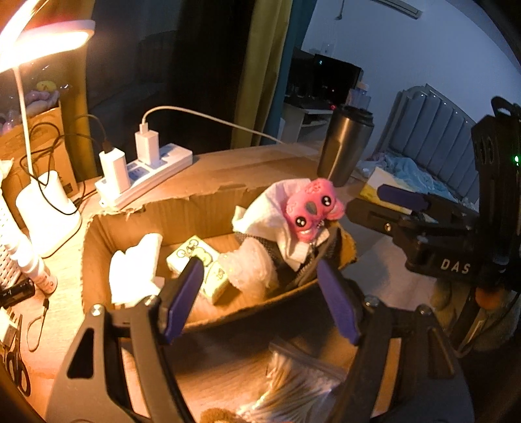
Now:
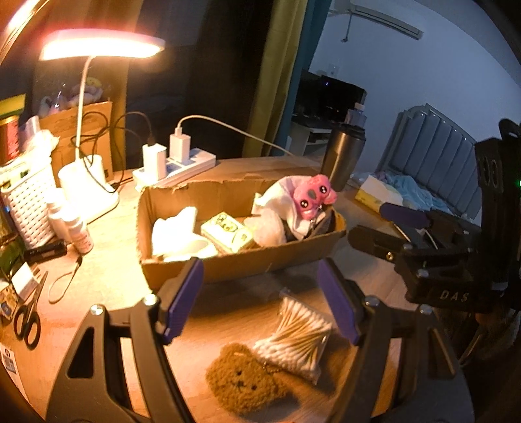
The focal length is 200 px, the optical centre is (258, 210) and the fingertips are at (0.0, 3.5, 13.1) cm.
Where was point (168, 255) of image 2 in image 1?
[127, 304]
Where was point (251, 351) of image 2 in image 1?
[235, 417]
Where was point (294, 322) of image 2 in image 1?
[286, 385]
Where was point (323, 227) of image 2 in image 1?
[326, 254]
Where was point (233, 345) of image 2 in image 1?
[214, 410]
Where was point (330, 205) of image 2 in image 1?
[335, 220]
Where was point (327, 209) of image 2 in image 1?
[331, 226]
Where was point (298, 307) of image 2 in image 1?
[291, 366]
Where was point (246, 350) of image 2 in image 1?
[229, 418]
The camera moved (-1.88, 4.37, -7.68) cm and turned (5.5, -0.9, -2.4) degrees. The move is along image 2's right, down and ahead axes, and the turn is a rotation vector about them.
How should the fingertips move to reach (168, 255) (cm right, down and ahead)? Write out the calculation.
Match in image 1: (127, 304)
Lens distortion: too large to triangulate
Depth ~ 21.1 cm
Right of the camera ~ -10.5 cm
Down from the camera ~ 5.3 cm
Offset = (right, down, depth) - fingertips = (-10.5, 5.3, 21.1) - (0.0, 3.5, 13.1) = (-10.5, 1.8, 8.0) cm
Between the fingers? no
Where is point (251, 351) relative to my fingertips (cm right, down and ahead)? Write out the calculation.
Match in image 1: (235, 417)
Lens distortion: too large to triangulate
Depth ~ 15.6 cm
Right of the camera ~ -0.7 cm
Down from the camera ~ 13.5 cm
Offset = (right, down, depth) - fingertips = (-0.7, 13.5, 15.6) - (0.0, 3.5, 13.1) = (-0.7, 10.0, 2.5) cm
Between the fingers? no
